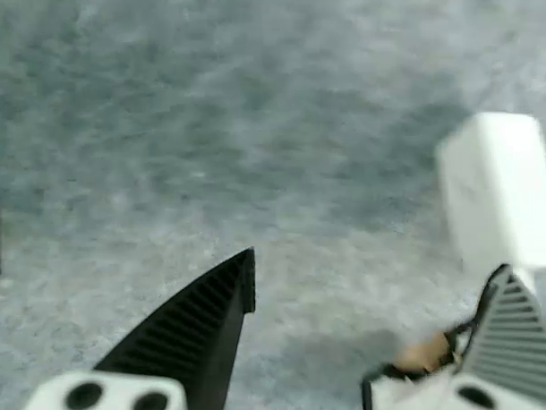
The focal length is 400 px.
**Question:** Estimate the distance from the camera to the socket at (x=500, y=194). (in millimeters) Digits only.
**Answer:** 121

**Question:** Is pixel (x=95, y=72) further away from the camera than pixel (x=122, y=330)? Reply YES or NO.
**Answer:** NO

**Question:** is pixel (x=32, y=365) nearer to camera compared to pixel (x=45, y=143)
Reply YES or NO.
**Answer:** NO

